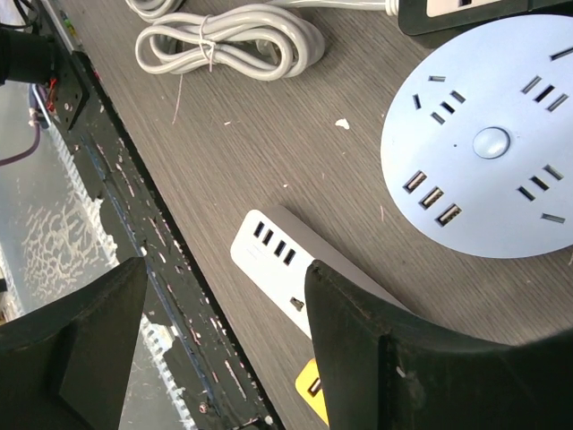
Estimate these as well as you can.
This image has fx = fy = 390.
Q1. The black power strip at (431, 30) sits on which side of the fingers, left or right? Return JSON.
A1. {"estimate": "right"}

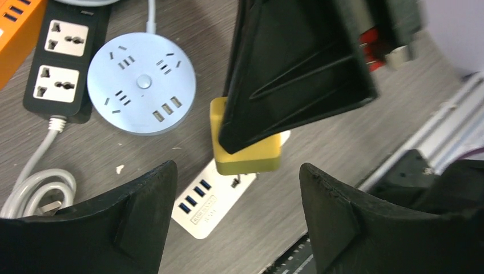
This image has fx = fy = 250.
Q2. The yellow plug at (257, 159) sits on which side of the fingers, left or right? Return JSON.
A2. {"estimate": "right"}

